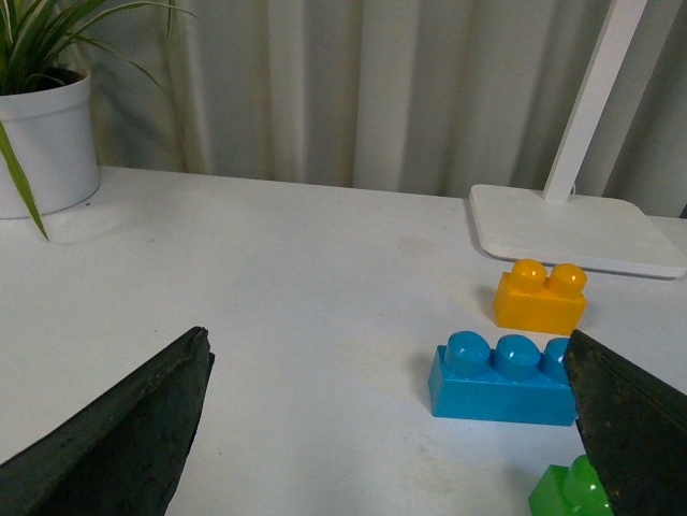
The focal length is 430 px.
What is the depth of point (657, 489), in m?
0.074
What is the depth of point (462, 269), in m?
0.449
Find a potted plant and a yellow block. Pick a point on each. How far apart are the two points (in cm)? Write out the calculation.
Potted plant: pixel (44, 96), depth ≈ 42.2 cm
Yellow block: pixel (532, 301), depth ≈ 35.5 cm
Difference in the image plane ≈ 49.6 cm
Depth difference = 42.2 - 35.5 = 6.7 cm
Straight-line distance = sqrt(difference in the image plane^2 + depth difference^2) = sqrt(49.6^2 + 6.7^2) = 50.1 cm
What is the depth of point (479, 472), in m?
0.262
